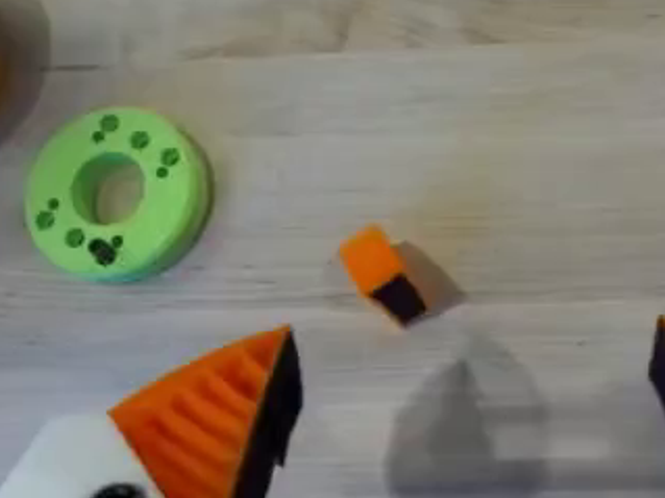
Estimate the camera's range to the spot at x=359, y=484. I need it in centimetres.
35.7 cm

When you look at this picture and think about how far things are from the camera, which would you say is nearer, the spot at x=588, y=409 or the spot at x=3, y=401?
The spot at x=588, y=409

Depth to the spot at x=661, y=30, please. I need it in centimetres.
37.4 cm

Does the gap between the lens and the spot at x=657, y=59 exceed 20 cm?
Yes

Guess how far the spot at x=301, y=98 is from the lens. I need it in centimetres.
41.4 cm

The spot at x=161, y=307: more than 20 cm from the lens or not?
Yes

